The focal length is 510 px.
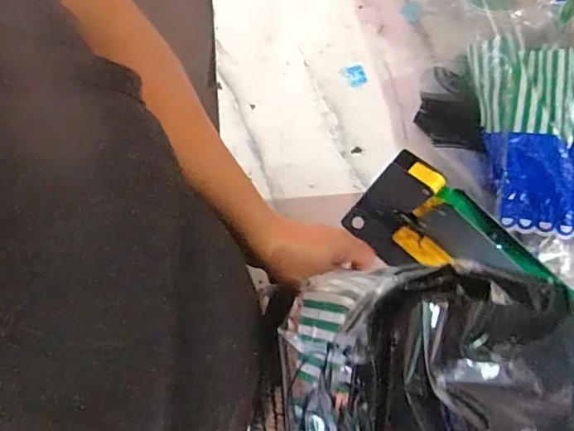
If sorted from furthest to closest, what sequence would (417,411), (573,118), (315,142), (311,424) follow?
(315,142) > (573,118) > (311,424) > (417,411)

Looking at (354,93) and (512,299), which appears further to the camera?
(354,93)

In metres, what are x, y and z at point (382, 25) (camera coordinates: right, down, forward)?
(0.110, -0.219, 0.593)

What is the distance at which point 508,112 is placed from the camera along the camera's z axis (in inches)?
19.57

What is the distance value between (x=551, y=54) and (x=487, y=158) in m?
0.11

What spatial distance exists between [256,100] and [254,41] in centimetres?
7.3

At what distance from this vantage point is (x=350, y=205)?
1.798 ft

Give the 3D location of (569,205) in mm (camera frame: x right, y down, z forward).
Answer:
(259, -10, 481)

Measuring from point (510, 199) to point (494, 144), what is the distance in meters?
0.06

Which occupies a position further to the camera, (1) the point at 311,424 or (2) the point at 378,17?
(2) the point at 378,17

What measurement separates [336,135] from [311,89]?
0.06 meters

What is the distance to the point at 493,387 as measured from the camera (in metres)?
0.23

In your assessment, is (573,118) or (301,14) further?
(301,14)

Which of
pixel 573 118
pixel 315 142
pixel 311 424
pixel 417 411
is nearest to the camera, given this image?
pixel 417 411

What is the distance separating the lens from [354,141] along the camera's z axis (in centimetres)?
56.0

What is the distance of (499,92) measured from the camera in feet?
1.63

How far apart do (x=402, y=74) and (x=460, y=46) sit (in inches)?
2.72

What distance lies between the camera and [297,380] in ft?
1.03

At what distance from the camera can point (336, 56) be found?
57.8 cm

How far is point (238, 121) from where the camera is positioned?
562 millimetres

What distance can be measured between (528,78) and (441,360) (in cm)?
34.3

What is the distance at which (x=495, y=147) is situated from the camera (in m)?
0.50

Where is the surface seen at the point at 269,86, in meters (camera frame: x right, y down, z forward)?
(-0.019, -0.144, 0.568)
